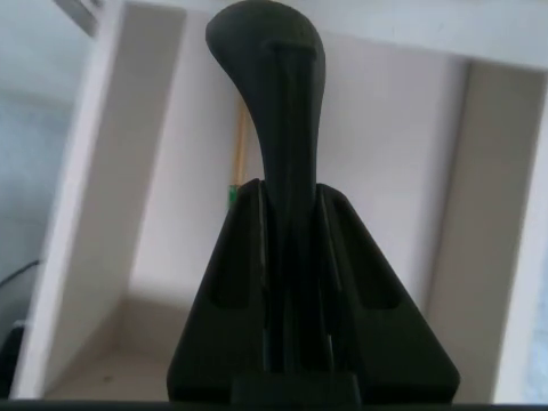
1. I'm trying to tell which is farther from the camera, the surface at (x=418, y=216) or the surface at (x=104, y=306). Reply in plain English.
Comparing the surface at (x=418, y=216) with the surface at (x=104, y=306), the object at greater depth is the surface at (x=418, y=216).
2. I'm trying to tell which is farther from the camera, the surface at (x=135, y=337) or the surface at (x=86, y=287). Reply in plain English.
Comparing the surface at (x=135, y=337) with the surface at (x=86, y=287), the object at greater depth is the surface at (x=135, y=337).
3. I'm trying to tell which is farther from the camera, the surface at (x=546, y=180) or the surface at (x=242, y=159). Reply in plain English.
Comparing the surface at (x=546, y=180) with the surface at (x=242, y=159), the object at greater depth is the surface at (x=242, y=159).
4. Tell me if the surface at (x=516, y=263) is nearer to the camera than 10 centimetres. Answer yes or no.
No.
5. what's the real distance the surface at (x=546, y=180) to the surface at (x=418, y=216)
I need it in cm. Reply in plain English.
Measured point to point, the surface at (x=546, y=180) and the surface at (x=418, y=216) are 14.6 centimetres apart.
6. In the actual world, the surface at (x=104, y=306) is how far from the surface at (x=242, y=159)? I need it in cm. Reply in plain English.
The distance from the surface at (x=104, y=306) to the surface at (x=242, y=159) is 20.8 centimetres.
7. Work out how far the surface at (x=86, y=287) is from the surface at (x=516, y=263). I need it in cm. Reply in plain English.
distance from the surface at (x=86, y=287) to the surface at (x=516, y=263) is roughly 34.7 centimetres
